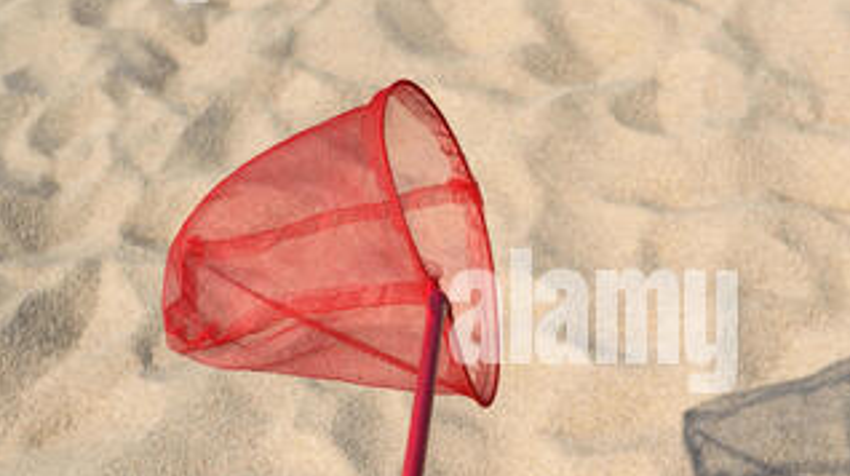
Given the spot at (434, 175) and the spot at (94, 239), return the one farther from the camera.
Answer:
The spot at (94, 239)
Depth to the red butterfly net, please.
Answer:
1.18 m
Work out how far the red butterfly net at (340, 255) is from the spot at (94, 239).
Answer:
0.41 m
